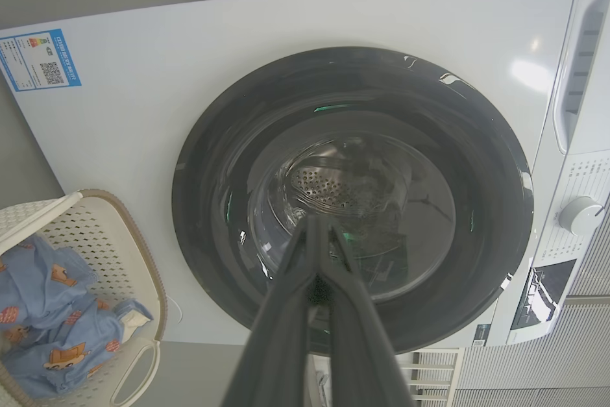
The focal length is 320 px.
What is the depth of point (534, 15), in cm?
32.0
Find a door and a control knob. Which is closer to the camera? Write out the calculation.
Door: pixel (482, 174), depth ≈ 38.4 cm
Control knob: pixel (579, 215), depth ≈ 43.0 cm
Depths: 38.4 < 43.0
Answer: door
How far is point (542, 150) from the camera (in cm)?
39.7
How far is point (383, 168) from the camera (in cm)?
45.8
